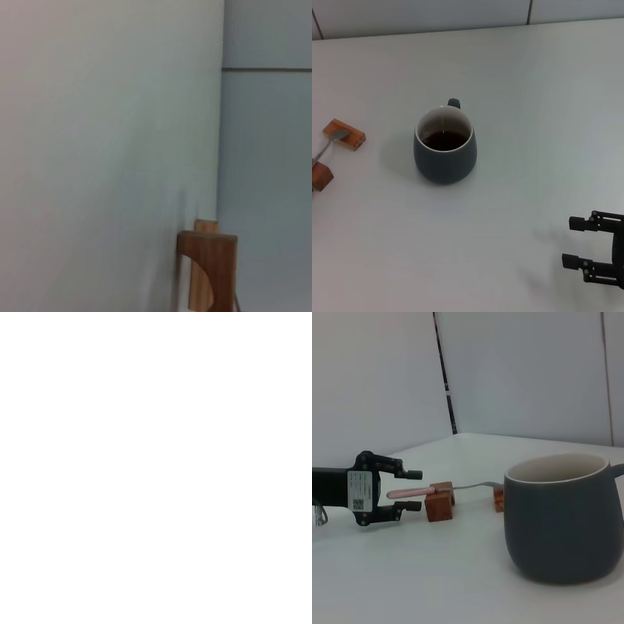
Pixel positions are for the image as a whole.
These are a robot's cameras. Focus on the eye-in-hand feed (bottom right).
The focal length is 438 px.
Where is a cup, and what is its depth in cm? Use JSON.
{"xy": [561, 519], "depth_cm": 32.7}
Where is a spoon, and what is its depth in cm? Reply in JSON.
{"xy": [421, 490], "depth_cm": 53.8}
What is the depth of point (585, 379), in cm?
68.6
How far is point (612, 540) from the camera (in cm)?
33.6
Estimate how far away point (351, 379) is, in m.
0.892
